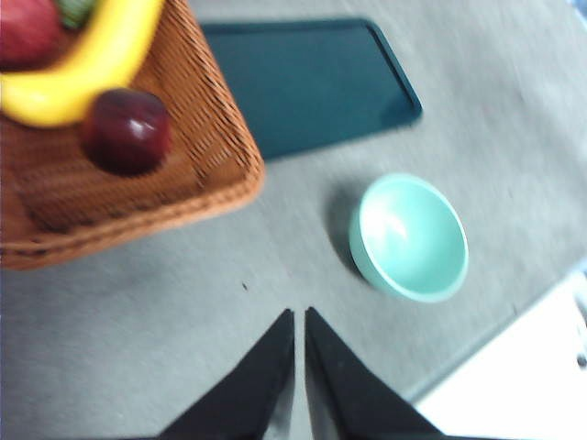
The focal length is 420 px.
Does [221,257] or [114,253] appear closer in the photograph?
[114,253]

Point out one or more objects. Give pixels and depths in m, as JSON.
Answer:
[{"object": "pale white floor", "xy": [532, 368], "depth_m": 0.457}]

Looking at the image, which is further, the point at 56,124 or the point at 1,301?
the point at 56,124

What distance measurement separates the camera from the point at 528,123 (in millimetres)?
632

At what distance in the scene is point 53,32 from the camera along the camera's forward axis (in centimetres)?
30.8

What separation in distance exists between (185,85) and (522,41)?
0.629 m

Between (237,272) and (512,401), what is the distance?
31.5 cm

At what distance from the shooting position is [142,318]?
31.1cm

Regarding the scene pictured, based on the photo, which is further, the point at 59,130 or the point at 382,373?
the point at 382,373

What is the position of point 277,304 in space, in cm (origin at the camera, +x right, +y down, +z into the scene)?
(-2.0, 7.3, 35.9)

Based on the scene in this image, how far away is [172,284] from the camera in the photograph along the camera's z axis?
1.078 feet

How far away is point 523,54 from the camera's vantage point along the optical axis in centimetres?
70.3

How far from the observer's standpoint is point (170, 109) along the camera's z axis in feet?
1.218

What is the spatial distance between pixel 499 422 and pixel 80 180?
0.442 meters

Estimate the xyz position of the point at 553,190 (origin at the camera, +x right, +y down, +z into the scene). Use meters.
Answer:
(0.360, -0.043, 0.596)

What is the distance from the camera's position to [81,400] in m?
0.277

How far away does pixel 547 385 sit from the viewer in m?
0.457

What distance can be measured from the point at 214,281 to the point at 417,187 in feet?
0.705
